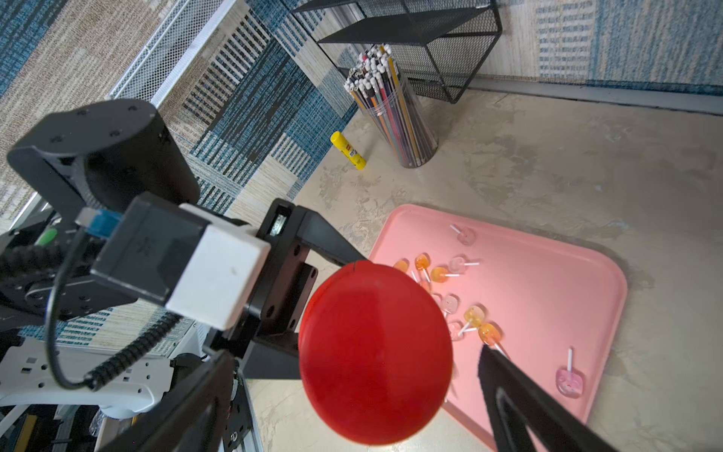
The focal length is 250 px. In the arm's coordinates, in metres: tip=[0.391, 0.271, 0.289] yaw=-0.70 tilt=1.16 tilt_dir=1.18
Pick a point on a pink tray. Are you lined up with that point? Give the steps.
Pink tray: at (548, 274)
Going straight down, the gripper lands at: (370, 371)
Error right in the image: about 0.088 m
Error up in the image: about 0.113 m
Image right, in the arm's axes = (cos(yaw), sin(yaw)) = (cos(-0.70), sin(-0.70)) = (0.765, -0.644)
Image up, in the arm's axes = (-sin(yaw), cos(yaw)) = (0.644, 0.765)
Move = error right * image right + error up * image up = 0.088 * (0.765, -0.644) + 0.113 * (0.644, 0.765) = (0.140, 0.030) m
New position = tip + move = (0.391, 0.271) + (0.140, 0.030) = (0.531, 0.301) m
Distance to move = sqrt(0.140^2 + 0.030^2) = 0.143 m
Lined up (within 0.02 m)? 0.143 >= 0.02, so no
